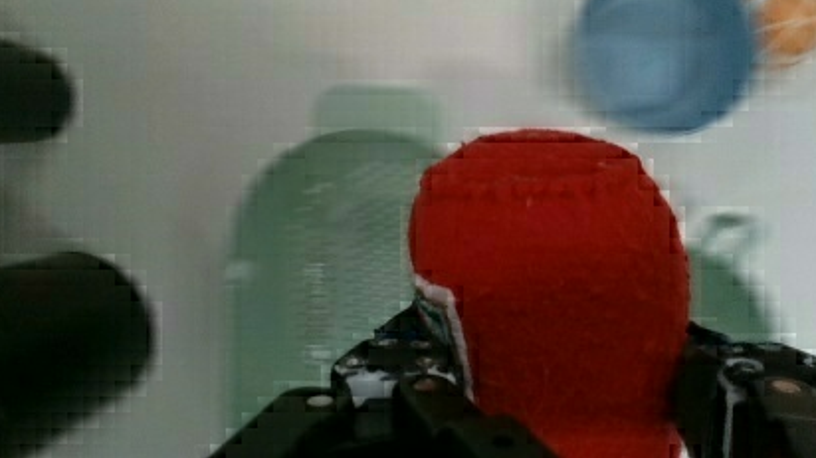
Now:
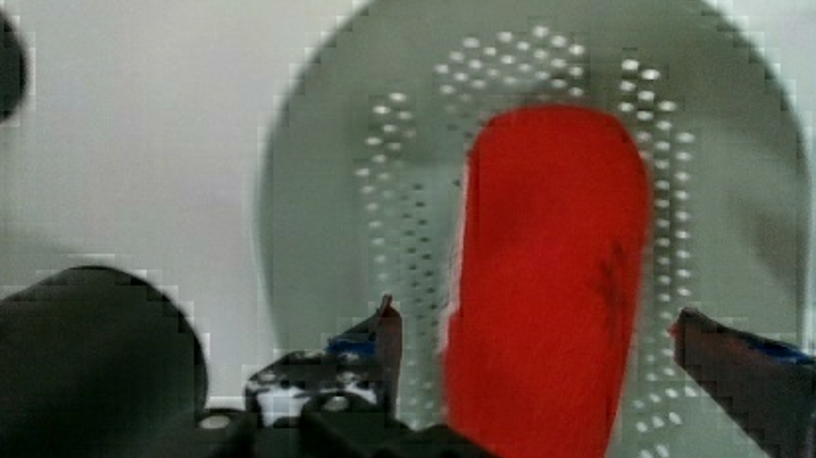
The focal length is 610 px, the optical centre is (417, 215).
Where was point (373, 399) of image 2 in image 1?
on the gripper
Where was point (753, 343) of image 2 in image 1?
on the gripper
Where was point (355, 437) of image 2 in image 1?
on the gripper
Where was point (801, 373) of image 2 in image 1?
on the gripper
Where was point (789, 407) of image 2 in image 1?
on the gripper
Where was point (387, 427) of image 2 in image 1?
on the gripper
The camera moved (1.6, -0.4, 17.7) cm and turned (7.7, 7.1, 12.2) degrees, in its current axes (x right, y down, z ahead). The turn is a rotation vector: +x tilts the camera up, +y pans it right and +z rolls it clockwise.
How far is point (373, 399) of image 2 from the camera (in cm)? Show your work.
In image 1: it moves with the camera, so can't triangulate
Depth by eye: about 10.7 cm
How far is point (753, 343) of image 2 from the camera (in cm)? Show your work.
In image 1: it moves with the camera, so can't triangulate
Depth by eye: about 14.3 cm
